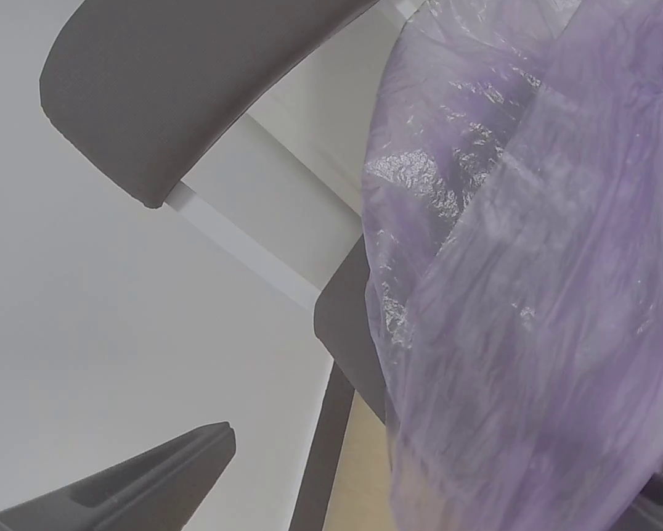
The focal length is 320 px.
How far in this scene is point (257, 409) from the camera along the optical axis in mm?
649

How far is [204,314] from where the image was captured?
2.134 feet

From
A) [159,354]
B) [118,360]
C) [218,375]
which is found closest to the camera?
[118,360]

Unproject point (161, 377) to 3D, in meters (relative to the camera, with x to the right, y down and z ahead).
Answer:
(-0.324, 0.205, 0.552)

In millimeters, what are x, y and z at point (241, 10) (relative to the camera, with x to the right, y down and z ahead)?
(-88, -230, 243)

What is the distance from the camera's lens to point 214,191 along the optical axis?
74.4 centimetres

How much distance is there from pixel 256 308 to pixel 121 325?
29.5 centimetres

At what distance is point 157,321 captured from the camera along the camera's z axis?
583 millimetres

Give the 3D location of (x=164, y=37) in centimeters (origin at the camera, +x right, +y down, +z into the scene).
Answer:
(-15.0, -19.6, 22.9)

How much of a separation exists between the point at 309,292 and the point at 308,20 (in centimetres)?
26.9

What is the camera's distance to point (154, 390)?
0.54 metres

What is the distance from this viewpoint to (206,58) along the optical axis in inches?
9.56

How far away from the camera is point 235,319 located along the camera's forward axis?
692 mm

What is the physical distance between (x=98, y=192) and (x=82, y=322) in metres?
0.25

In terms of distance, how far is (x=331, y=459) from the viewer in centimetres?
70.2

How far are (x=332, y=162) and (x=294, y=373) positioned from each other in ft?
1.58

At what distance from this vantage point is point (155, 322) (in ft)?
1.90

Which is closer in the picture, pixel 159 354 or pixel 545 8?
pixel 545 8

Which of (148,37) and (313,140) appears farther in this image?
(313,140)

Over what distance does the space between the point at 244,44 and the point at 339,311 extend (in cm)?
25.2

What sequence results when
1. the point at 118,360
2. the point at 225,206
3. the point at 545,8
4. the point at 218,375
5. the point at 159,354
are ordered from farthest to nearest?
the point at 225,206, the point at 218,375, the point at 159,354, the point at 118,360, the point at 545,8

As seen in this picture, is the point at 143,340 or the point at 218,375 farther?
the point at 218,375

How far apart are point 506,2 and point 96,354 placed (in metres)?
0.71
